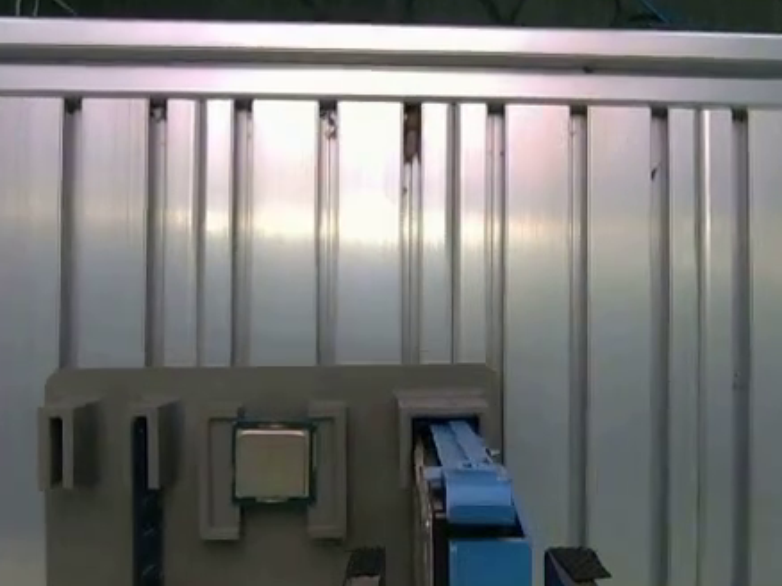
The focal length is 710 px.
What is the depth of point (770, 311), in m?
0.34
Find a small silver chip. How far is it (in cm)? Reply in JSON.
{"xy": [272, 456], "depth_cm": 31.1}
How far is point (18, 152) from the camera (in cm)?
33.1
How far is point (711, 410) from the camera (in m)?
0.34
